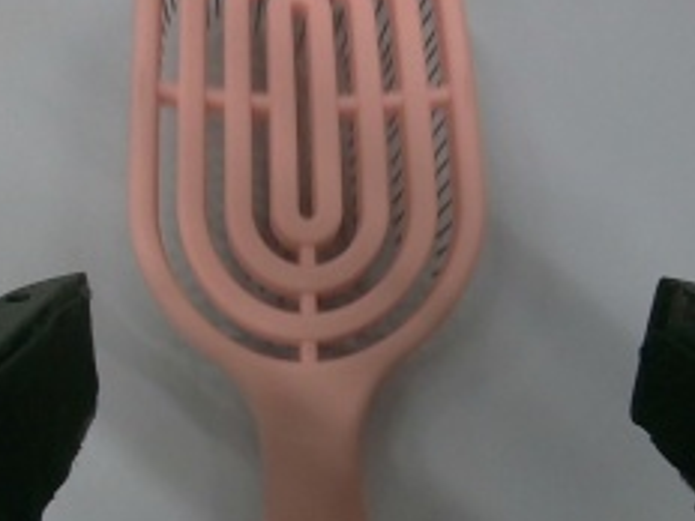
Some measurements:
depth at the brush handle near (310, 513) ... 12.6 centimeters
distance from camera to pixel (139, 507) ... 14.4 centimeters
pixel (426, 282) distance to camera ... 13.9 centimeters
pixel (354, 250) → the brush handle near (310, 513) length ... 5.3 centimeters
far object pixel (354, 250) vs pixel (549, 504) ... pixel (549, 504)
